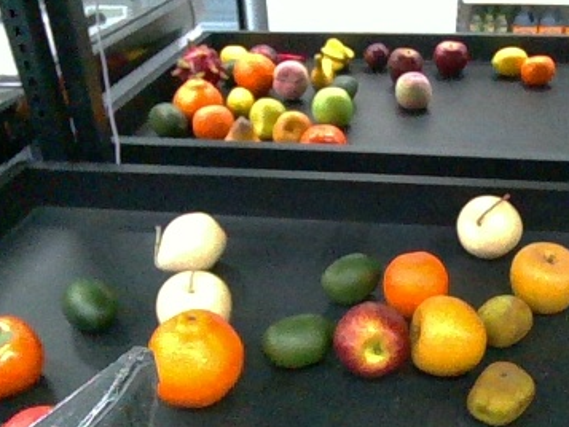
Camera distance of the surface at (458,357)? (Unit: centimetres)
about 64.5 centimetres
What is the depth value of the surface at (152,144)? (Unit: centimetres)
about 108.9 centimetres
Estimate the distance between the camera and the surface at (499,279). (Unit: centimetres)
about 81.7 centimetres
